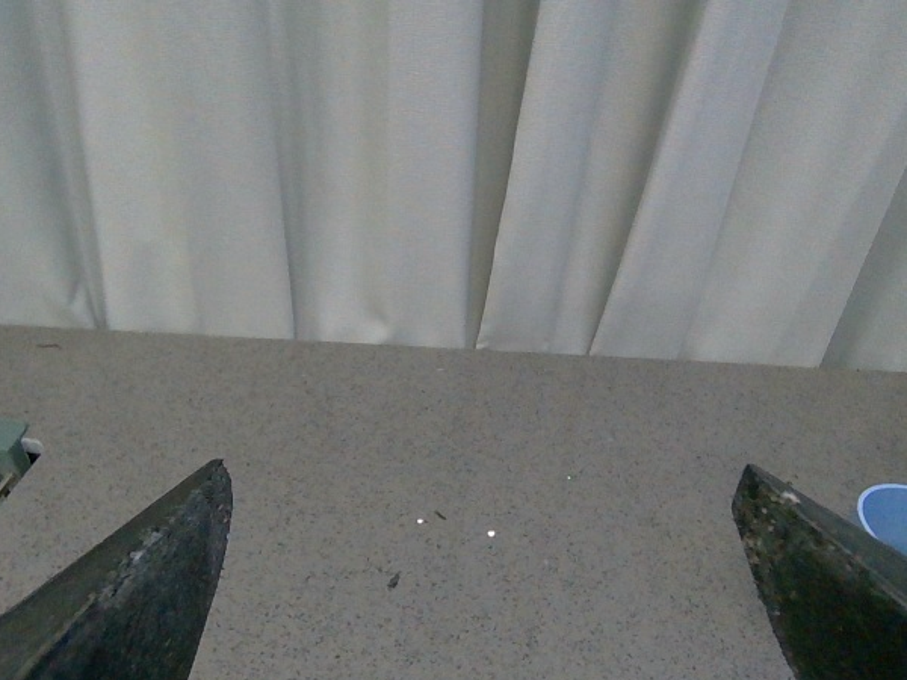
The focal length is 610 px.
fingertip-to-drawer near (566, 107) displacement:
Not in view
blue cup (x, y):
(888, 519)
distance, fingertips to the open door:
Not in this picture
